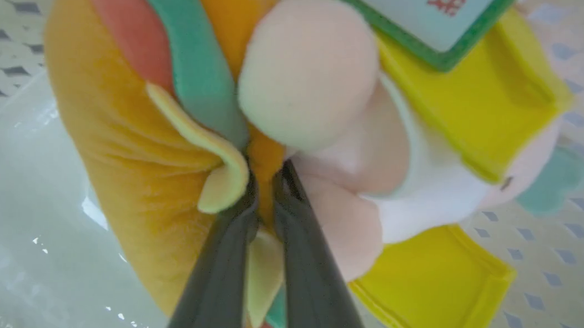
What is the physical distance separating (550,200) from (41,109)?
294 millimetres

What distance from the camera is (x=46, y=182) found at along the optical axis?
0.12 metres

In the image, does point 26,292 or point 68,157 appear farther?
point 26,292

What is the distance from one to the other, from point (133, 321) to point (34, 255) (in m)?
0.07

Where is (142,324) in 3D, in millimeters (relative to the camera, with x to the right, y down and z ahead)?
(-93, 101, 166)

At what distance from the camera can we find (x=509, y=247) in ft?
0.63

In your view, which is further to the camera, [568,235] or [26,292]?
[568,235]

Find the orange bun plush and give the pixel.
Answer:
(115, 118)

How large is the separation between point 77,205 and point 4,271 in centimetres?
5.9

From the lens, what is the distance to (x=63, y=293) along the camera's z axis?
0.14m

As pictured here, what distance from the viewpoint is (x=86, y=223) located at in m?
0.13

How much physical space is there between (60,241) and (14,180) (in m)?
0.04

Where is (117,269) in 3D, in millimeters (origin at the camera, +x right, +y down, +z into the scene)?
(-99, 60, 149)

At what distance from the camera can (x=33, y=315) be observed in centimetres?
13.9

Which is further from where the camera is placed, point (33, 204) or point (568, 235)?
point (568, 235)

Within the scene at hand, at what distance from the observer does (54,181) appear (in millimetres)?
118

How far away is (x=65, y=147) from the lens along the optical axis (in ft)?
0.38

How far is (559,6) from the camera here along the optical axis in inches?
5.13
